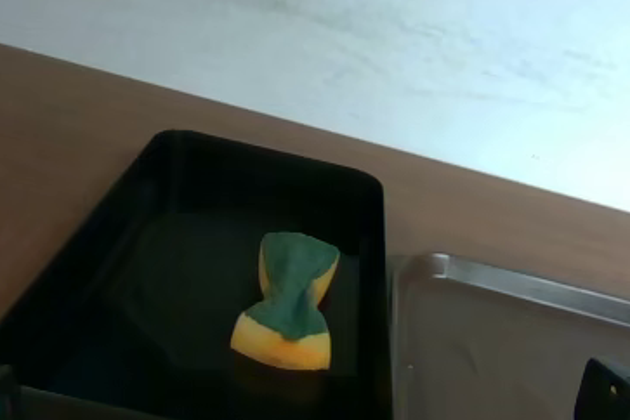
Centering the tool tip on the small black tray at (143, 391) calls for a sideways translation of 0.084 meters to the left.
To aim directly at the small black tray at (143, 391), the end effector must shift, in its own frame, down.
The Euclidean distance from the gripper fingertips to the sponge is 0.221 meters.
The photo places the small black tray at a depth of 0.291 meters.
